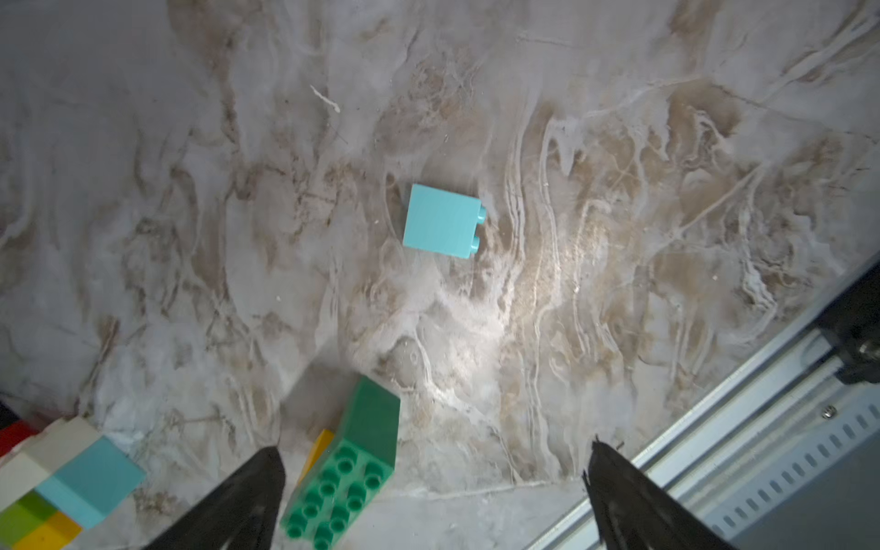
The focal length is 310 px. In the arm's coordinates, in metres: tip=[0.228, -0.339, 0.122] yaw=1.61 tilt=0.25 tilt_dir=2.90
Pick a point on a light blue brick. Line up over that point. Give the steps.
Light blue brick: at (444, 214)
Going straight down, the gripper lands at: (423, 327)
Error right in the picture: about 0.012 m
Error up in the picture: about 0.068 m
Picture right, in the arm's axes = (cos(yaw), sin(yaw)) = (cos(1.61), sin(1.61)) = (-0.039, 0.999)
Picture up, in the arm's axes = (-sin(yaw), cos(yaw)) = (-0.999, -0.039)
Move = error right * picture right + error up * picture up = 0.012 * (-0.039, 0.999) + 0.068 * (-0.999, -0.039) = (-0.068, 0.009) m
Goal = tip + move = (0.228, -0.339) + (-0.068, 0.009) = (0.160, -0.330) m
Length of the move = sqrt((-0.068)^2 + 0.009^2) = 0.069 m
Lined up to begin with (within 0.02 m)? 0.069 >= 0.02, so no
